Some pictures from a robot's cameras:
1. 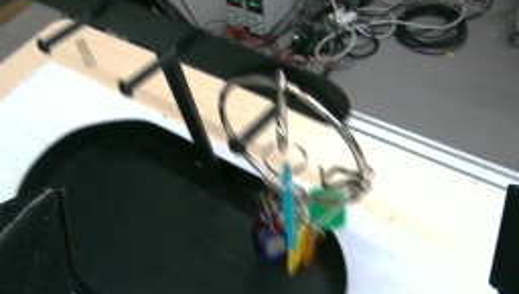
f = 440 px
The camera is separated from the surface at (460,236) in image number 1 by 36 cm.
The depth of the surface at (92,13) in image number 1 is 25 cm.
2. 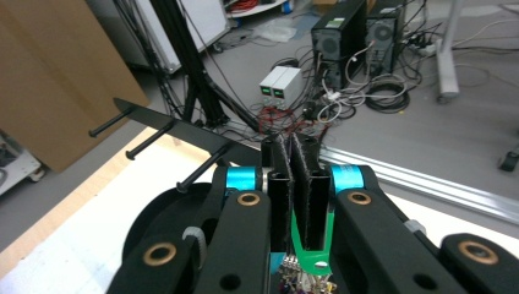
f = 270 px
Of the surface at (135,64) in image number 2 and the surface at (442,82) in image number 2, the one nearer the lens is the surface at (442,82) in image number 2.
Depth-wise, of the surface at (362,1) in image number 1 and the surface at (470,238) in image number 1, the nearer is the surface at (470,238) in image number 1.
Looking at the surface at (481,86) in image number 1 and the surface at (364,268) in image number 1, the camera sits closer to the surface at (364,268) in image number 1.
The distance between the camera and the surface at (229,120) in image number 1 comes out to 46 cm.
